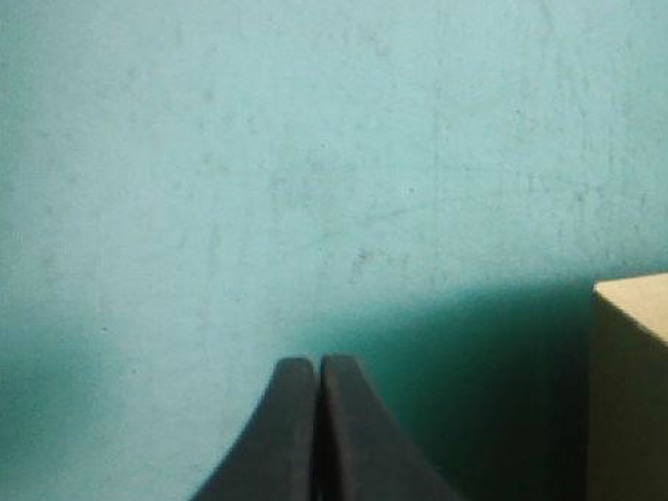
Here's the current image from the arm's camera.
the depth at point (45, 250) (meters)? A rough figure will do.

0.21

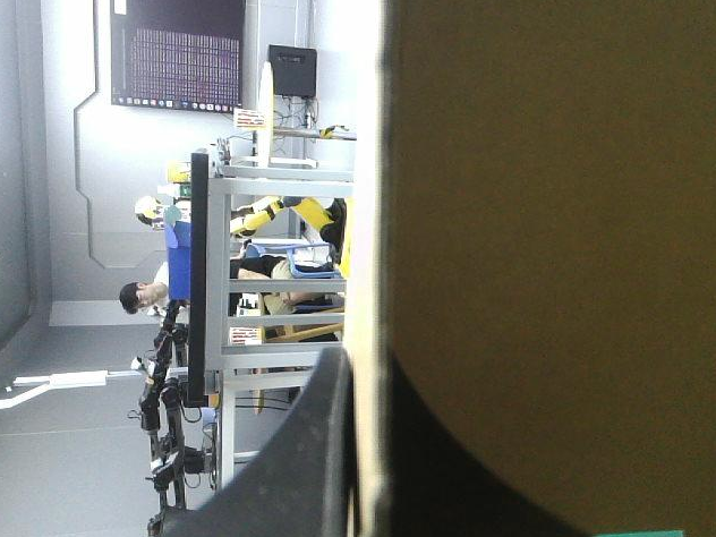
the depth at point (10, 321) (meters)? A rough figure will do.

4.45

